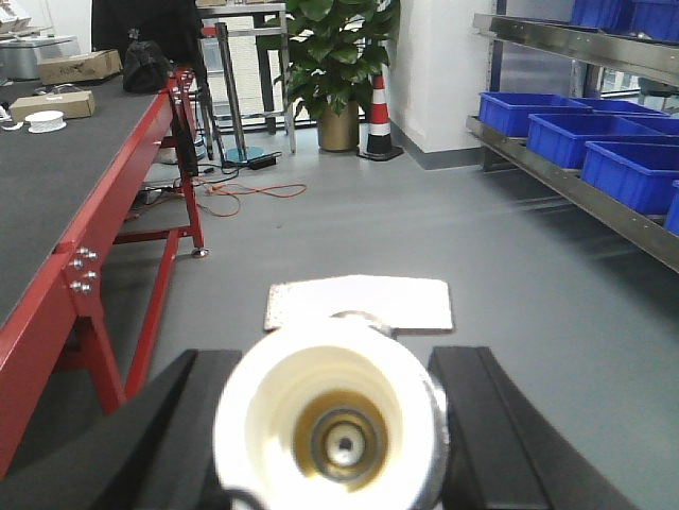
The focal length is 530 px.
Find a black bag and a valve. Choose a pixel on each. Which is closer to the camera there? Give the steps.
Black bag: at (148, 66), depth ≈ 187.6 cm
Valve: at (331, 426), depth ≈ 10.4 cm
Depths: 10.4 < 187.6
Answer: valve
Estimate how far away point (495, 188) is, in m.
2.776
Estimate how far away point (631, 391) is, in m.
1.545
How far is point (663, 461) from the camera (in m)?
1.342
